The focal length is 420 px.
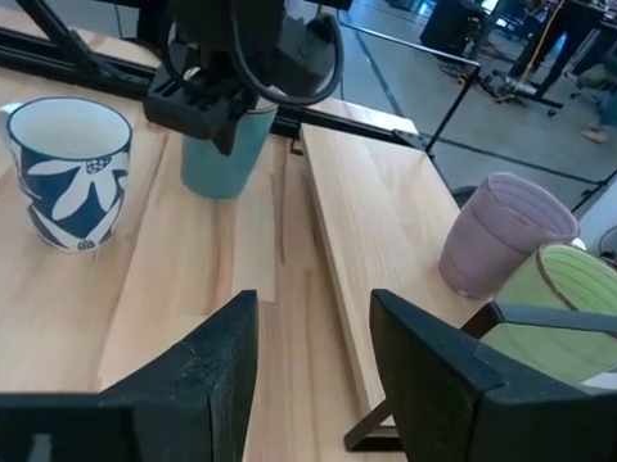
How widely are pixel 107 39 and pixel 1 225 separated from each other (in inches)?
16.96

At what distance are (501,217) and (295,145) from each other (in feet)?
1.060

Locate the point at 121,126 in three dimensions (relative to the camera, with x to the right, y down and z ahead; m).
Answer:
(-0.153, -0.086, 0.330)

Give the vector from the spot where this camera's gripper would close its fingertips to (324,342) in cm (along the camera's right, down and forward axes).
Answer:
(1.1, 8.1, 26.6)

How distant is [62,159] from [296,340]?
0.766 feet

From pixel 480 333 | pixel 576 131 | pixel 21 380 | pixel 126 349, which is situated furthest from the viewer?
pixel 576 131

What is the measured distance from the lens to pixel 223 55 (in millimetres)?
308

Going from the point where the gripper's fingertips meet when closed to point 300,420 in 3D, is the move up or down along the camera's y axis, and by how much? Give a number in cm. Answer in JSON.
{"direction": "down", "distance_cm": 12.5}

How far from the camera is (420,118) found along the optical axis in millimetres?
3129

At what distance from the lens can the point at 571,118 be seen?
14.789 ft

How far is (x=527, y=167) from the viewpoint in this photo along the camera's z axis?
10.272 ft

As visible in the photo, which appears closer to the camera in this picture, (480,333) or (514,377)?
(514,377)

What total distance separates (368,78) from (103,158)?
11.193 ft

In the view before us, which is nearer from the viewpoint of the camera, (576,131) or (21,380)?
(21,380)

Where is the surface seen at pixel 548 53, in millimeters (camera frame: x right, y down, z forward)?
(2196, -1637, 3964)

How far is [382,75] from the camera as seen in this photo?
140.30 inches

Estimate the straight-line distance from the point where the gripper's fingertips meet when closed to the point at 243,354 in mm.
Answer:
35

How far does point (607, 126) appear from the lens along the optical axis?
4685 millimetres

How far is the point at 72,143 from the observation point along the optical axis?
0.332 m

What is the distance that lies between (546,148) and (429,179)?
356.3 cm

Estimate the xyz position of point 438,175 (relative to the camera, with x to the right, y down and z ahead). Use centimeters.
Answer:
(18.2, -7.8, 59.8)

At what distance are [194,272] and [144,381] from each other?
13.07 inches

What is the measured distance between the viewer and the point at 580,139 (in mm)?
4078

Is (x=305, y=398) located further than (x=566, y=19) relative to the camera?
No

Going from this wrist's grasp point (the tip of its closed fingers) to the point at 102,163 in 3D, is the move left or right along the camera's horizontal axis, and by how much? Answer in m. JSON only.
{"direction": "left", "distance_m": 0.153}

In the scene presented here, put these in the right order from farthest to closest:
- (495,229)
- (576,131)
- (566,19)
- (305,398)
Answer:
(576,131) > (566,19) > (495,229) > (305,398)

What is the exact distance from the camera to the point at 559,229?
361mm
